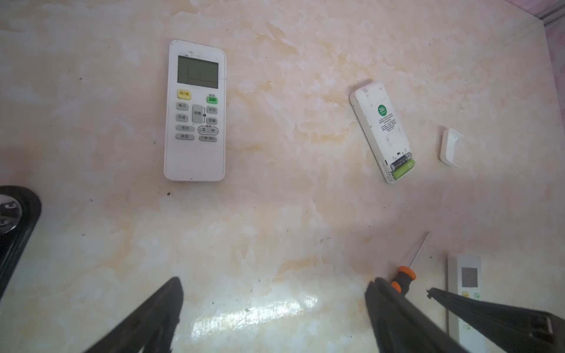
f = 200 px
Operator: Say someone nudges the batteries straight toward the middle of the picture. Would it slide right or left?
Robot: left
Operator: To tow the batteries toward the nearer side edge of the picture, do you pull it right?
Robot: yes
